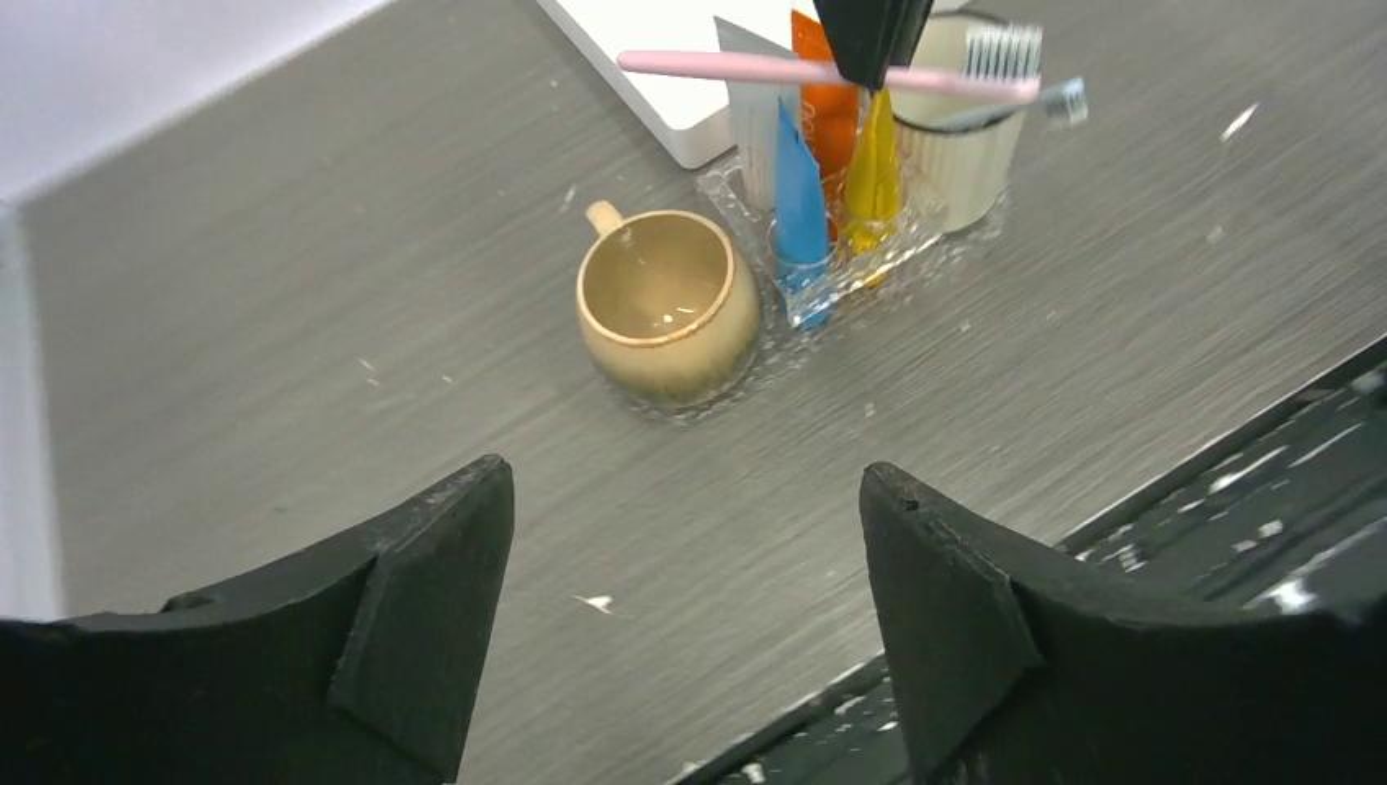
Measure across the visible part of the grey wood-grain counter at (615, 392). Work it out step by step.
Actual size ≈ 83.1 cm
Edge pixels: (49, 392), (1284, 392)
Apparent size = 1284 − 49 = 1235 px
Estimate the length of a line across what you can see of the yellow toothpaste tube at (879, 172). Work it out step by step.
Actual size ≈ 2.8 cm
Edge pixels: (845, 170), (899, 174)
Apparent size = √((899 − 845)² + (174 − 170)²) = 54 px
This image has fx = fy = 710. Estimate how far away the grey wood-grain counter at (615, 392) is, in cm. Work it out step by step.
Depth = focal length × actual size / apparent size = 710 × 83.1 / 1235 = 47.8 cm
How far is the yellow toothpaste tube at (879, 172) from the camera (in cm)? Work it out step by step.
Depth = focal length × actual size / apparent size = 710 × 2.8 / 54 = 36.8 cm
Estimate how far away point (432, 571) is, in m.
0.105
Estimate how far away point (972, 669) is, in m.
0.088
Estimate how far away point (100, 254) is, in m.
0.594
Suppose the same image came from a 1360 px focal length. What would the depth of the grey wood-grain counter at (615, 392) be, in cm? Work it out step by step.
Depth = focal length × actual size / apparent size = 1360 × 83.1 / 1235 = 91.5 cm
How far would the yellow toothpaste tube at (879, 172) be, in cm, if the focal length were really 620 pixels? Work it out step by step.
Depth = focal length × actual size / apparent size = 620 × 2.8 / 54 = 32.1 cm
